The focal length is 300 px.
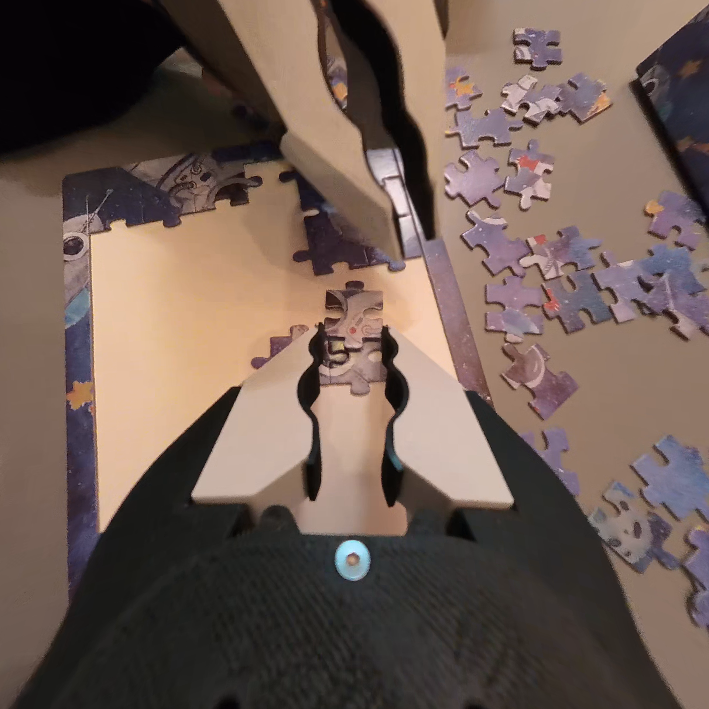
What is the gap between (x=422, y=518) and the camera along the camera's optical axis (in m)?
0.059

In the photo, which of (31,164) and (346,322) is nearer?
(346,322)

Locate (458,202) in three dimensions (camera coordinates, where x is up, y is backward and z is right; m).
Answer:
(0.092, -0.181, 0.063)

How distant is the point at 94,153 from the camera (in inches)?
7.33

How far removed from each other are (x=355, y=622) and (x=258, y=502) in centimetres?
3.0

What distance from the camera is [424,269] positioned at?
0.171m

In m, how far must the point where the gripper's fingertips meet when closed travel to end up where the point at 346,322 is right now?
0.013

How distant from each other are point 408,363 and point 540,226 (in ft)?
0.464

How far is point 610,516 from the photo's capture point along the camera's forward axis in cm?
14.5

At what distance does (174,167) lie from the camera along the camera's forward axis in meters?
0.184

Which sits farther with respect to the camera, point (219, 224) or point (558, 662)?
point (219, 224)

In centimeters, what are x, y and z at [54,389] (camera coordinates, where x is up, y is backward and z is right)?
(-1.8, -15.6, -15.7)

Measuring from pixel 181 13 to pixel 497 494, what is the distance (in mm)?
147

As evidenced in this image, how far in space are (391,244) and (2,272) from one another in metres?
0.221

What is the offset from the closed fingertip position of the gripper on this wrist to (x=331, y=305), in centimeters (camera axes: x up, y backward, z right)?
(1.3, -1.3, -1.3)

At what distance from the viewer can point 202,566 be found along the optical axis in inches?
1.93

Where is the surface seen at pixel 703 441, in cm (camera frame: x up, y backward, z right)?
(-4.4, -15.1, 17.7)

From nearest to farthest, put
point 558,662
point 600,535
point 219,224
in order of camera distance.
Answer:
point 558,662, point 600,535, point 219,224

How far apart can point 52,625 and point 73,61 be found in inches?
11.18

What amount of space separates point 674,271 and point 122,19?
334 millimetres

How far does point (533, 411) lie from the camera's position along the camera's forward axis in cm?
15.5

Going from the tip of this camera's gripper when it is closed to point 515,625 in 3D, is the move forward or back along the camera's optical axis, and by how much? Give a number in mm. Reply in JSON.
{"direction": "back", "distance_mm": 110}

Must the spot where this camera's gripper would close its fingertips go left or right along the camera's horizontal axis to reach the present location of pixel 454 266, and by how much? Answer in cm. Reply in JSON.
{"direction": "right", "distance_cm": 5.8}

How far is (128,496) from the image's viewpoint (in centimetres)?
6.4

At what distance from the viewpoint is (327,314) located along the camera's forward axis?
165 millimetres

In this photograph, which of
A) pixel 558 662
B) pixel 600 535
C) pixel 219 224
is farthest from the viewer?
pixel 219 224

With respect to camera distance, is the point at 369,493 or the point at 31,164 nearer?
the point at 369,493
